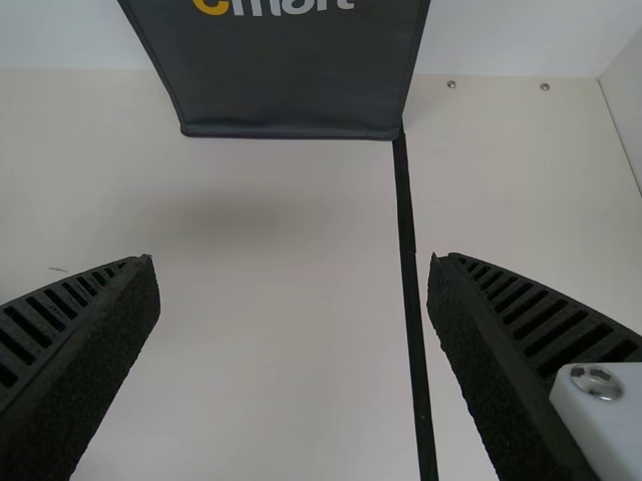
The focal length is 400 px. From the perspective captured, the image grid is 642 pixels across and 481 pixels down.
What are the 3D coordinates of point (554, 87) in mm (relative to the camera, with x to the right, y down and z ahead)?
(344, -226, 578)

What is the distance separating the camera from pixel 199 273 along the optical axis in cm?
45.7

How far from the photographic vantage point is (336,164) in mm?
521

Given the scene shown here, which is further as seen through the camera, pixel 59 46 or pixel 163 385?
pixel 59 46

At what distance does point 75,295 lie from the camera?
3.58 inches

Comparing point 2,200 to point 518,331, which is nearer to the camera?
point 518,331

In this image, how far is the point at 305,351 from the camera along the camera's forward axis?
42.2 cm

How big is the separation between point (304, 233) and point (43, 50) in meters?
0.468

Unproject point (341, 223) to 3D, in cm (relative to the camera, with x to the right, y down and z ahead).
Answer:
(2.4, -2.0, 48.5)

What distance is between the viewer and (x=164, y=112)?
1.822 feet

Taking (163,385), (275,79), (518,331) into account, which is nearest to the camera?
(518,331)

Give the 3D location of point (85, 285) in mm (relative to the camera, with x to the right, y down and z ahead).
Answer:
(-57, 11, 95)

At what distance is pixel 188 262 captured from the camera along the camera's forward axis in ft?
1.518

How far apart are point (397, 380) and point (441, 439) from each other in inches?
2.70

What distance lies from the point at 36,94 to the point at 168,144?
22.4 cm

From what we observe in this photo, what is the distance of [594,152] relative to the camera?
531 mm

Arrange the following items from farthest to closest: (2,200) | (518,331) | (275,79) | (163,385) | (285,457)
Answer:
(2,200), (275,79), (163,385), (285,457), (518,331)

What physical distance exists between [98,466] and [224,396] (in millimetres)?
131

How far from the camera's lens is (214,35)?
403 mm

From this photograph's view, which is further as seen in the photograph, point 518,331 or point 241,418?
point 241,418

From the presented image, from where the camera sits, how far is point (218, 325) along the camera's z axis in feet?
1.417

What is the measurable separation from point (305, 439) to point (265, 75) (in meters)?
0.393

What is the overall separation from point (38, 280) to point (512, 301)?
521 millimetres
